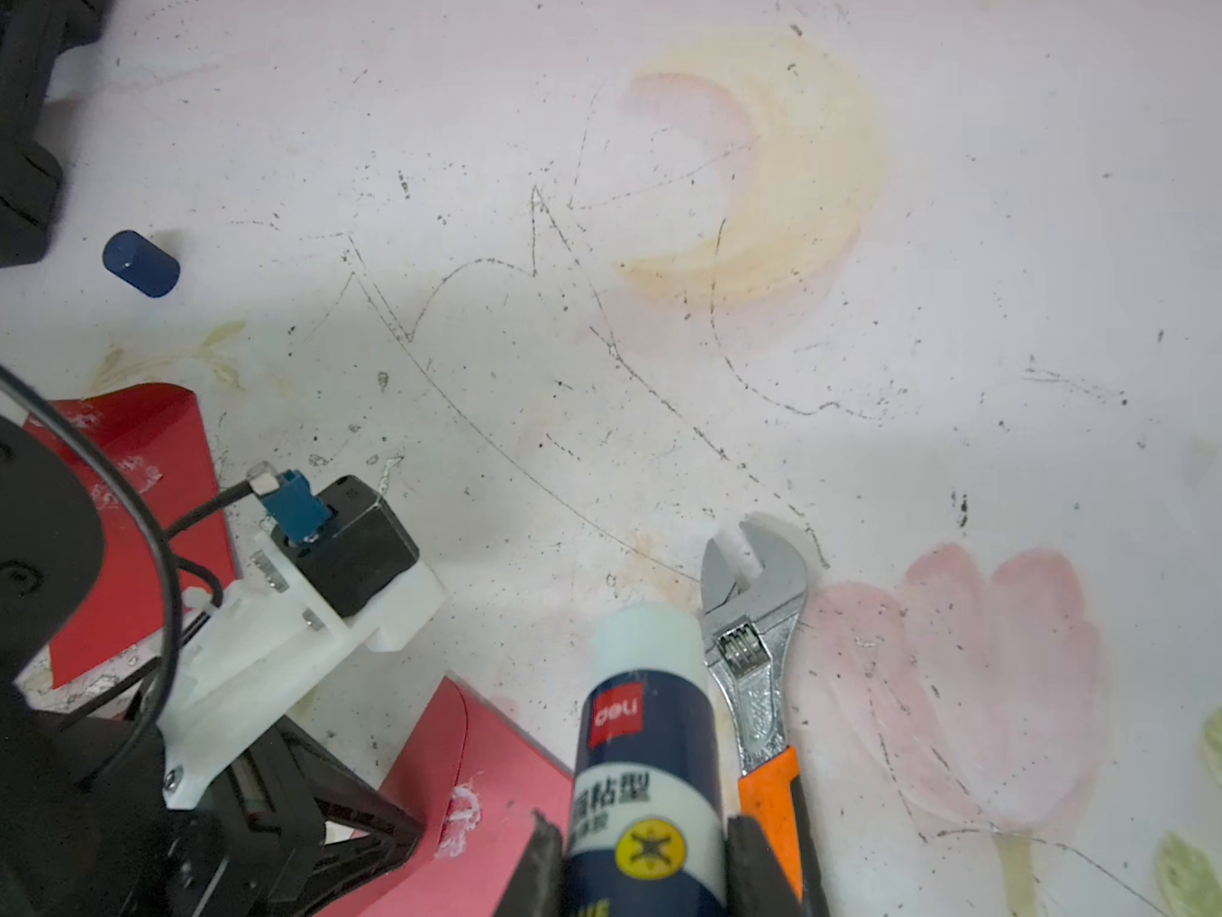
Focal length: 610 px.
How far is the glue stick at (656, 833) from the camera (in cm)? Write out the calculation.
Physical size ~ 2.3 cm
Endpoints: (568, 833), (724, 833)
Size in pixels = 724 - 568 = 156 px
Distance from the camera = focal length * physical size / size in pixels = 610 * 2.3 / 156 = 9.0 cm
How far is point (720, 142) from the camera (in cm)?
30.6
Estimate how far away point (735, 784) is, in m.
0.238
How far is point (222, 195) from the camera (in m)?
0.362
